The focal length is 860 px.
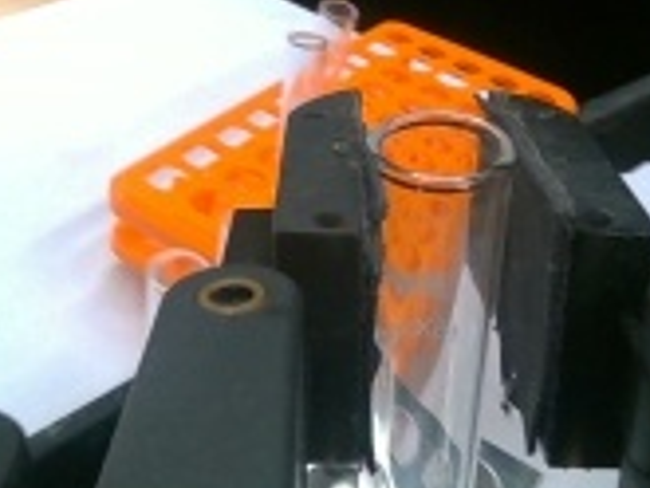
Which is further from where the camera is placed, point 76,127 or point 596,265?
point 76,127

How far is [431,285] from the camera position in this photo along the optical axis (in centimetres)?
9.6

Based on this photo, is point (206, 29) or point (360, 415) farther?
point (206, 29)

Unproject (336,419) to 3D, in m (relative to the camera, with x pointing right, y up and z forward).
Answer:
(0.001, -0.017, 0.087)

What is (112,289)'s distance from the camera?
0.355 metres

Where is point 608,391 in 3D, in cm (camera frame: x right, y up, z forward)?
(2.8, -1.4, 8.5)

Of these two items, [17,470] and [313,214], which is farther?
[313,214]

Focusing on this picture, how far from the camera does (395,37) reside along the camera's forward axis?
48.4 cm

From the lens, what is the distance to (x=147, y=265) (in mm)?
340

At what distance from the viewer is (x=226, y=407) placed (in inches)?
2.46

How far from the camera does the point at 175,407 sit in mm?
63

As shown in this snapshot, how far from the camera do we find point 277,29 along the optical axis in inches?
22.46

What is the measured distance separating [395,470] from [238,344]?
0.039 meters

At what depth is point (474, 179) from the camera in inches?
3.61

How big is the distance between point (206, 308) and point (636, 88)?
0.661 feet

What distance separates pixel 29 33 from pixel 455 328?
474mm

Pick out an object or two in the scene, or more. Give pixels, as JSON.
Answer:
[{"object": "clear glass test tube", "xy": [435, 273]}]

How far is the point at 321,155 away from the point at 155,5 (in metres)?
0.511
